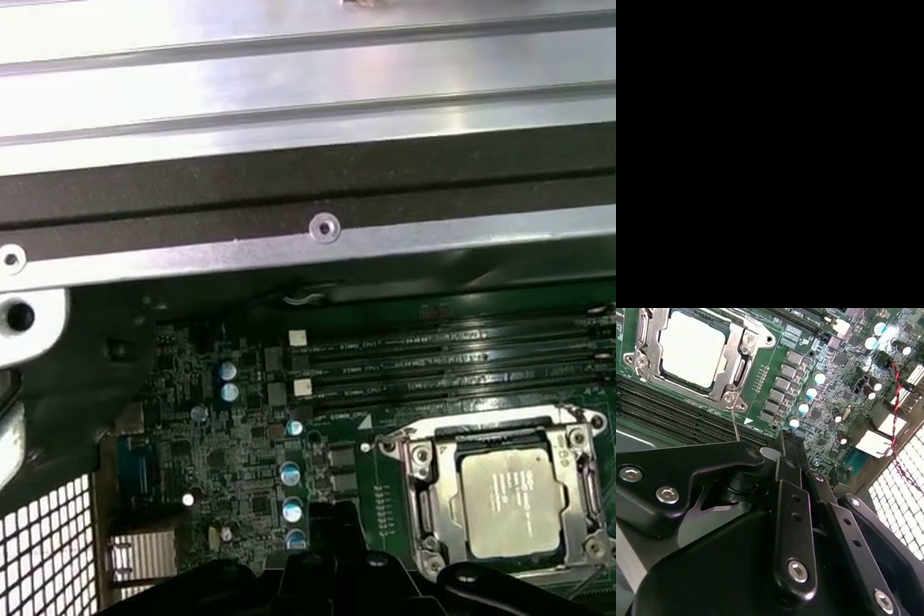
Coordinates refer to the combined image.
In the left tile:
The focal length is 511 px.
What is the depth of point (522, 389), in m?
0.23
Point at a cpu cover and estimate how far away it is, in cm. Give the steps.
Pixel: (438, 496)
Edge pixels: (405, 511), (600, 487)
Apparent size = sqrt((600 - 405)^2 + (511 - 487)^2) = 196 px
Real size: about 8.5 cm
Distance = focal length * real size / apparent size = 511 * 8.5 / 196 = 22.2 cm
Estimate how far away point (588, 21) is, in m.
0.27
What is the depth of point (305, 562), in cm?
11.3
